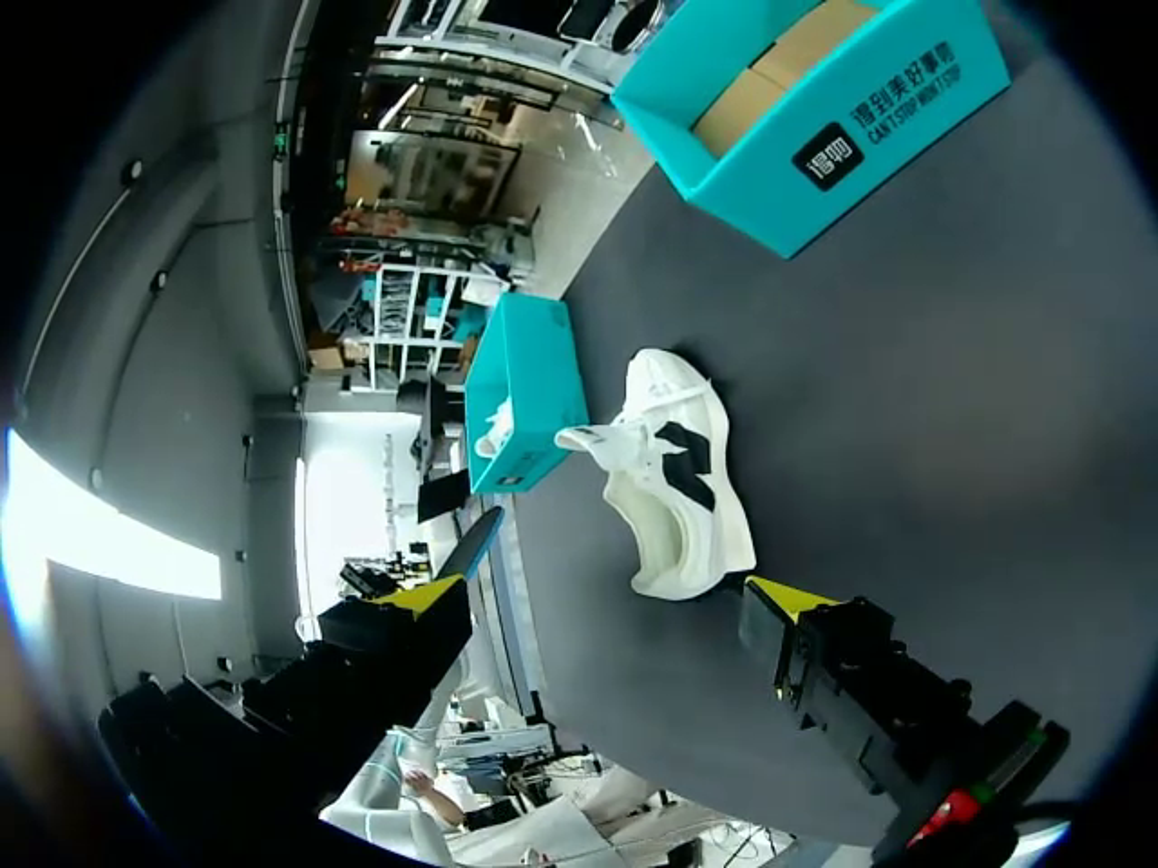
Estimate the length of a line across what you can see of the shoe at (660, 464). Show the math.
Physical size ≈ 21.3 cm
Endpoints: (626, 399), (721, 578)
Size in the image = √((721 − 626)² + (578 − 399)²) = 203 px
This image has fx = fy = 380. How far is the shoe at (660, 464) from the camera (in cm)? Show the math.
Distance from the camera = focal length × physical size ÷ size in the image = 380 × 21.3 ÷ 203 = 39.9 cm
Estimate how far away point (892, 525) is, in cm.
23.9
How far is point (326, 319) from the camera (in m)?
2.761
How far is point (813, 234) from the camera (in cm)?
28.1
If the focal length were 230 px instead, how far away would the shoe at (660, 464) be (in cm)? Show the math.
Distance from the camera = focal length × physical size ÷ size in the image = 230 × 21.3 ÷ 203 = 24.1 cm
